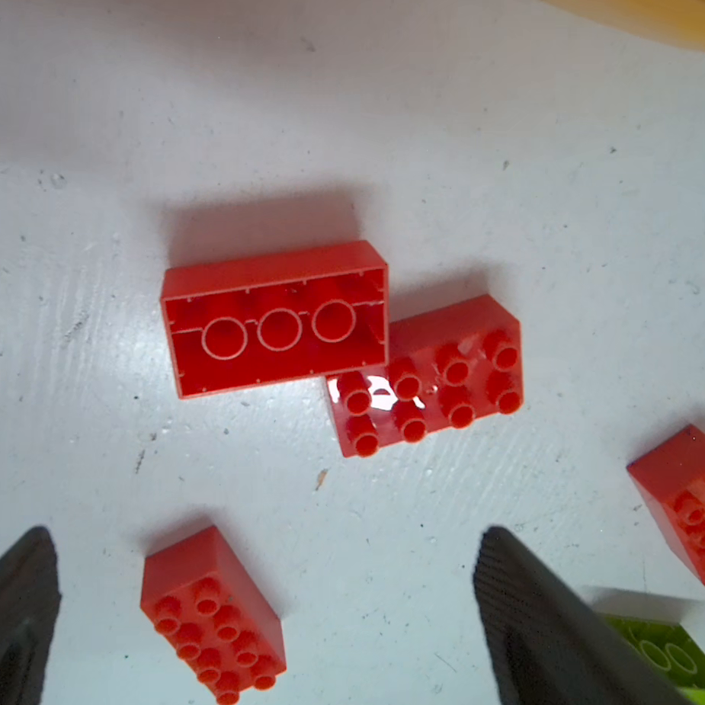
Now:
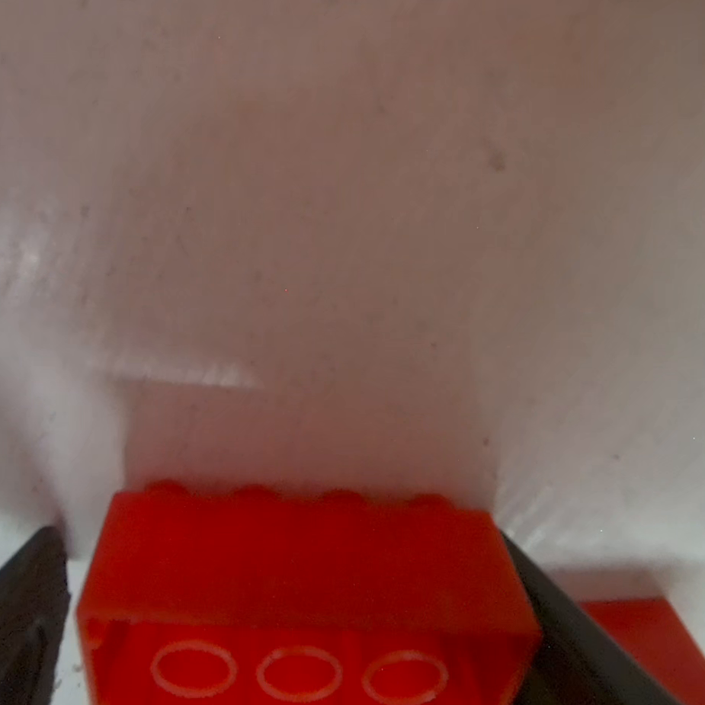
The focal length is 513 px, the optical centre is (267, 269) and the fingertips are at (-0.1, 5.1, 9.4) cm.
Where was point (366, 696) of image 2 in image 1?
[316, 338]
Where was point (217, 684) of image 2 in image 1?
[238, 348]
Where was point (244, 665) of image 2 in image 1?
[250, 330]
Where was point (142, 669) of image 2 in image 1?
[197, 341]
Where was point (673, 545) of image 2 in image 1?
[477, 254]
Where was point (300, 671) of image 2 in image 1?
[279, 328]
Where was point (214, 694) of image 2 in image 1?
[238, 355]
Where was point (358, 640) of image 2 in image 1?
[304, 298]
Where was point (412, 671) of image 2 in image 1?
[336, 315]
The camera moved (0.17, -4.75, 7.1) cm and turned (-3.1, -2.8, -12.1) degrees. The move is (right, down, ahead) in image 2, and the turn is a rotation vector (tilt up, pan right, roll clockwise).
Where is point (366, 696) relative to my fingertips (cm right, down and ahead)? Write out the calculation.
Same point in image 1: (316, 338)
Lens distortion: small
Corrected for the turn = (316, 338) rotated by (3.1, 2.8, 12.1) degrees = (328, 322)
Disparity in y = 322 - 696 = -374 px
Pixels from centre = 322 - 269 = 53 px
Depth = (focal length · move down - pixels from centre · move ahead) / disparity = (513 · (-4.75) - 53 · 7.1) / (-374) = (-2436.75 - 376.3) / (-374) = -2813.05 / (-374) = 7.5 cm
Right of the camera ≈ 1.5 cm
Down from the camera ≈ 5.9 cm
From the fingertips = (right, down, depth) - fingertips = (1.5, 5.9, 7.5) - (-0.1, 5.1, 9.4) = (1.6, 0.8, -1.9) cm
Between the fingers? yes
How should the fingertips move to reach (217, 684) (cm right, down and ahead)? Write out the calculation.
Same point in image 1: (238, 348)
Lens distortion: small
Corrected for the turn = (238, 348) rotated by (3.1, 2.8, 12.1) degrees = (250, 315)
Disparity in y = 315 - 684 = -369 px
Pixels from centre = 315 - 269 = 46 px
Depth = (focal length · move down - pixels from centre · move ahead) / disparity = (513 · (-4.75) - 46 · 7.1) / (-369) = (-2436.75 - 326.6) / (-369) = -2763.35 / (-369) = 7.5 cm
Right of the camera ≈ -0.7 cm
Down from the camera ≈ 5.7 cm
From the fingertips = (right, down, depth) - fingertips = (-0.7, 5.7, 7.5) - (-0.1, 5.1, 9.4) = (-0.6, 0.6, -1.9) cm
Between the fingers? yes
